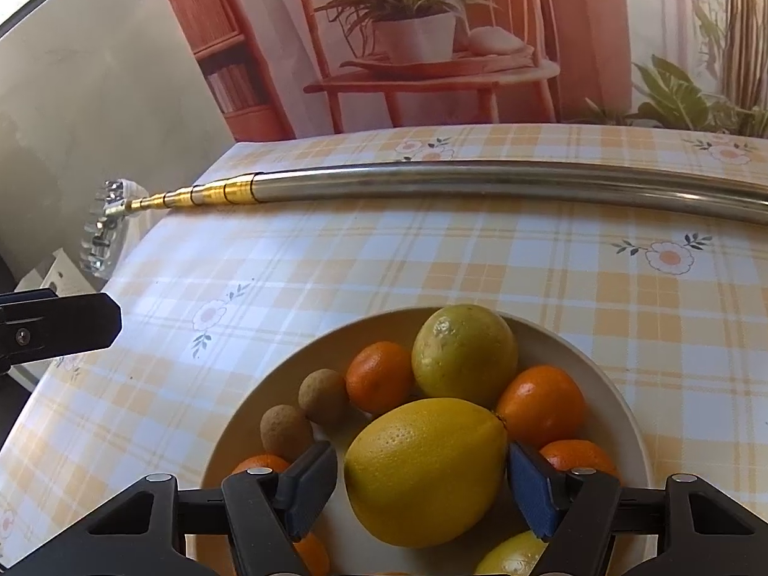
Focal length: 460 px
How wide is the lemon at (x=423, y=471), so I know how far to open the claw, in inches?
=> It's about 1.8 inches across.
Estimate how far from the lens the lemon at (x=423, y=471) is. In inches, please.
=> I'd estimate 4.6 inches.
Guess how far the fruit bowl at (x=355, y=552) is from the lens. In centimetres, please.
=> Estimated at 18.7 centimetres.
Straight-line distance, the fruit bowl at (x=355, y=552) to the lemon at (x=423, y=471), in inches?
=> About 3.8 inches.
